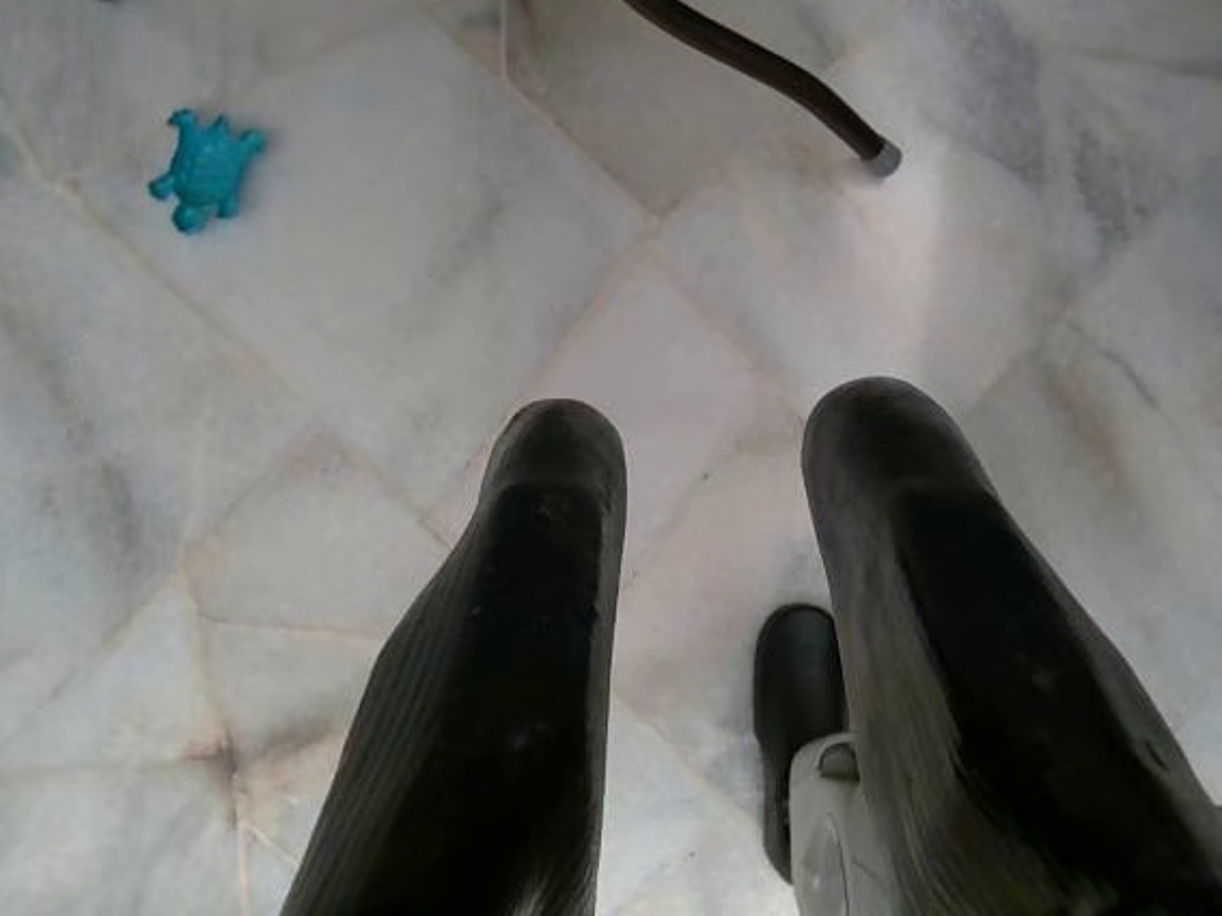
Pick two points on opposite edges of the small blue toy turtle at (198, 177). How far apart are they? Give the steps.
True span ≈ 9.7 cm
Endpoints: (177, 231), (224, 115)
Apparent span = √((224 - 177)² + (231 - 115)²) = 125 px
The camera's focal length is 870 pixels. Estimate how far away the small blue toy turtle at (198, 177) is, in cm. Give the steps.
Distance from the camera = focal length · true span / apparent span = 870 · 9.7 / 125 = 67.5 cm
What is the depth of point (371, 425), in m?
0.657
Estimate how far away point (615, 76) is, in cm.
70.0
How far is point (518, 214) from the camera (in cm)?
68.3
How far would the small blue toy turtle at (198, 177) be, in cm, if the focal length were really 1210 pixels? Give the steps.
Distance from the camera = focal length · true span / apparent span = 1210 · 9.7 / 125 = 93.9 cm
